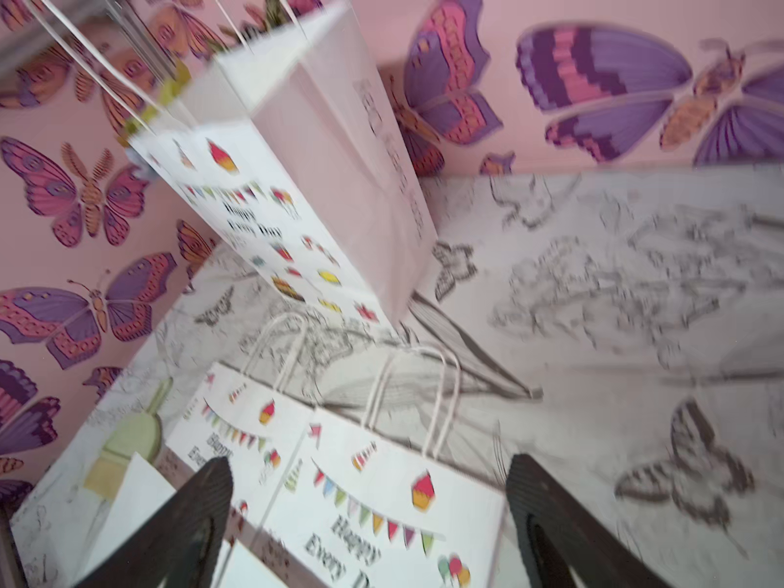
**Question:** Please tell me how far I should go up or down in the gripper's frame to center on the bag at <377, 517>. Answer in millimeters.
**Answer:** down: 219mm

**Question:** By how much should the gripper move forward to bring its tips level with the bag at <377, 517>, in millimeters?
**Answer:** roughly 119mm

